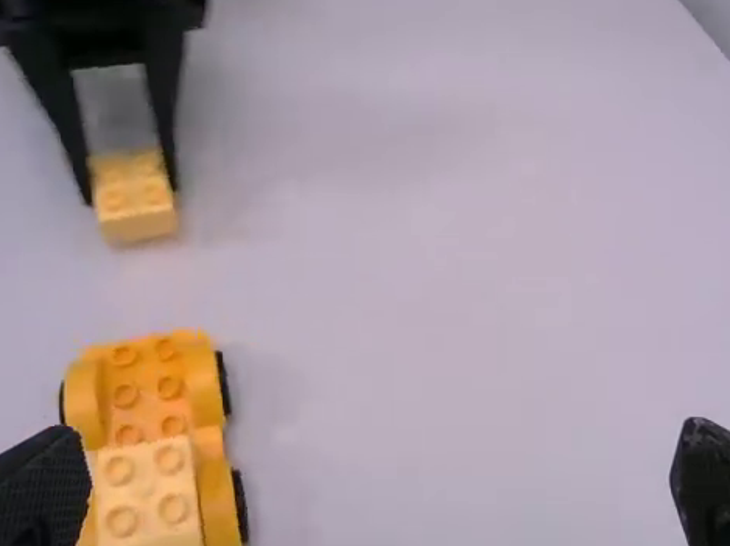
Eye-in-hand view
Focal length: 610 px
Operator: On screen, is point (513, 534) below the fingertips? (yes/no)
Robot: yes
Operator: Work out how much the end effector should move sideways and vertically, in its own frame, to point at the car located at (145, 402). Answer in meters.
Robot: 0.089 m left, then 0.087 m down
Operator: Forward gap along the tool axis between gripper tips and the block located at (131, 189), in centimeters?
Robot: approximately 18.8 cm
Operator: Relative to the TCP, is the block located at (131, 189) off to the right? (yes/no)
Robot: no
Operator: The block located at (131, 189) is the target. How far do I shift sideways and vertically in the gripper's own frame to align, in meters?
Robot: 0.112 m left, then 0.030 m down
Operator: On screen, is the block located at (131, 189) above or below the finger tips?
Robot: above
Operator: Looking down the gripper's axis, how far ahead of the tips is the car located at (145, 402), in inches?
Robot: approximately 4.4 in
